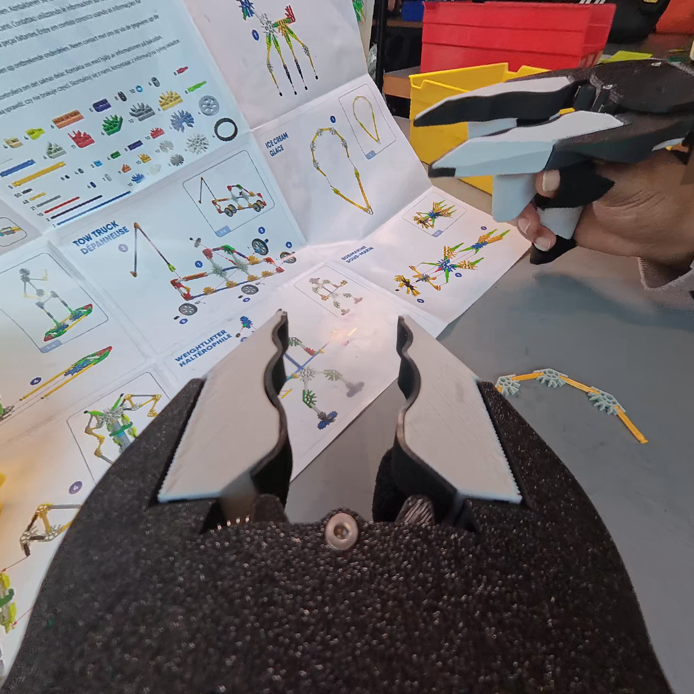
The point at (45, 191) is at a depth of 8 inches.
In camera coordinates, the big white instruction sheet at (232, 240) has a depth of 11 inches.
The vector from the grey desk at (646, 517) to the big white instruction sheet at (232, 240) has a length of 14 inches.
Of the grey desk at (646, 517) and the point at (73, 331), the camera is farther from the point at (73, 331).
The vector from the point at (50, 524) to the point at (4, 51) has a length of 11 inches.
In the depth comparison of the point at (260, 400) and the point at (4, 51), the closer one is the point at (260, 400).
As the crow flies, the point at (253, 319) to the point at (45, 191) is 7 inches.
